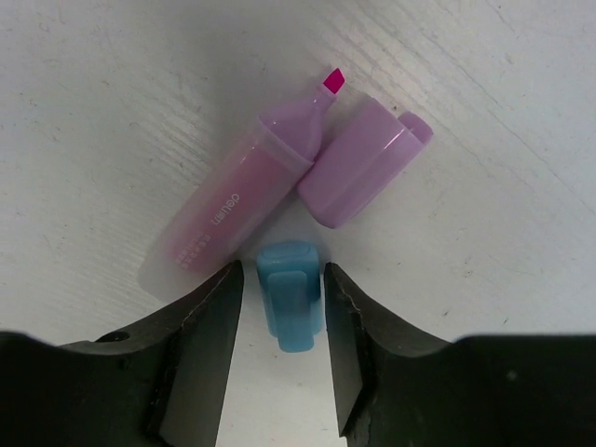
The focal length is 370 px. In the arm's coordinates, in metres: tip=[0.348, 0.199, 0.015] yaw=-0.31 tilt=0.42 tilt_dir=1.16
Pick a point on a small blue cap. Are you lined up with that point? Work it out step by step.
Small blue cap: pixel (291, 298)
Where the gripper would land: (282, 269)
Offset right in the picture ≈ 0.003 m
Offset up in the picture ≈ -0.003 m
Picture right, in the arm's axes = (cos(yaw), sin(yaw)) = (cos(-0.31), sin(-0.31)) = (0.952, -0.305)
Picture up, in the arm's axes = (-sin(yaw), cos(yaw)) = (0.305, 0.952)
Move = offset right × picture right + offset up × picture up = 0.003 × (0.952, -0.305) + (-0.003) × (0.305, 0.952) = (0.002, -0.004) m
New position = tip + move = (0.348, 0.199) + (0.002, -0.004) = (0.350, 0.195) m
Distance to move = √(0.002² + (-0.004)²) = 0.004 m
Lined up (within 0.02 m)? 0.004 < 0.02, so yes
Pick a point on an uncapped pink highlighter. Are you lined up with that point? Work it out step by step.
Uncapped pink highlighter: pixel (228, 215)
Where the gripper would land: (282, 269)
Offset right in the picture ≈ -0.018 m
Offset up in the picture ≈ 0.030 m
Picture right, in the arm's axes = (cos(yaw), sin(yaw)) = (cos(-0.31), sin(-0.31)) = (0.952, -0.305)
Picture up, in the arm's axes = (-sin(yaw), cos(yaw)) = (0.305, 0.952)
Move = offset right × picture right + offset up × picture up = -0.018 × (0.952, -0.305) + 0.030 × (0.305, 0.952) = (-0.008, 0.034) m
New position = tip + move = (0.348, 0.199) + (-0.008, 0.034) = (0.340, 0.233) m
Distance to move = √((-0.008)² + 0.034²) = 0.035 m
Lined up (within 0.02 m)? 0.035 ≥ 0.02, so no
